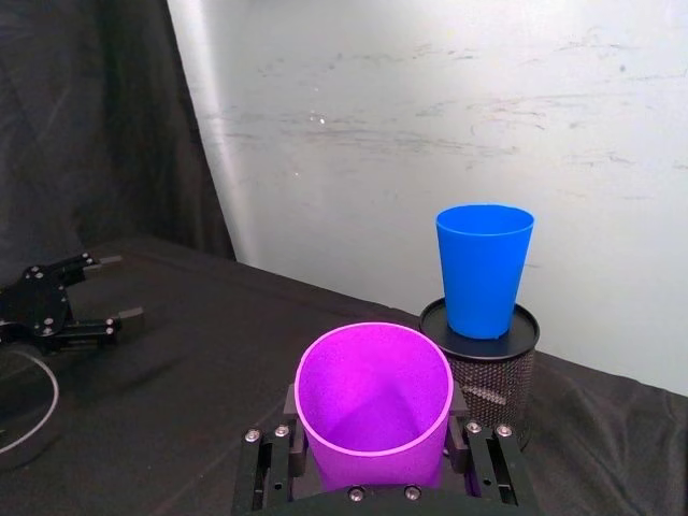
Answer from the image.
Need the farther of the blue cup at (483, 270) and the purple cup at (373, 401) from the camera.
It would be the blue cup.

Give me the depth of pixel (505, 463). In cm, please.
The camera is 12.3 centimeters from pixel (505, 463).

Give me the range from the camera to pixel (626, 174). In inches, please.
Approximately 22.6 inches.

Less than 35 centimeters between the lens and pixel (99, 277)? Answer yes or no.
no

